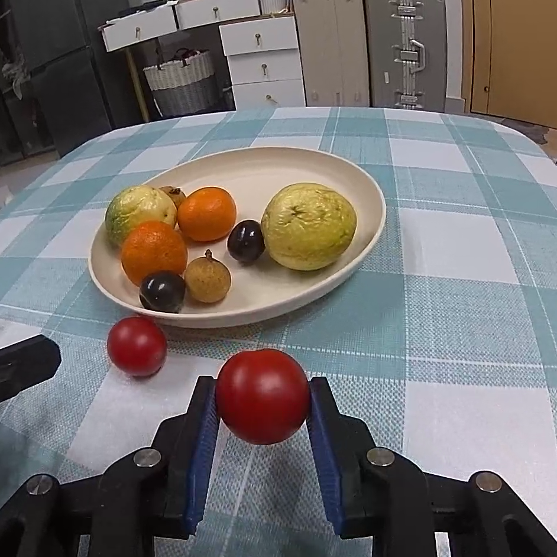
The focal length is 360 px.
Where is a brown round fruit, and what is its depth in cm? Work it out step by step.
Location: (206, 274)
Edge pixels: (190, 262), (223, 297)
Span in pixels = √((223 - 190)² + (297 - 262)²) = 48 px
True span ≈ 2.5 cm
Distance = focal length · true span / span in pixels = 360 · 2.5 / 48 = 18.8 cm
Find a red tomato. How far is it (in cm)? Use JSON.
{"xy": [262, 392], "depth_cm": 10.3}
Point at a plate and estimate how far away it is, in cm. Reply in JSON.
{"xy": [265, 290], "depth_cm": 20.2}
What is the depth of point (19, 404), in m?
0.17
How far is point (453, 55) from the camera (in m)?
1.64
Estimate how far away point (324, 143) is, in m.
0.36
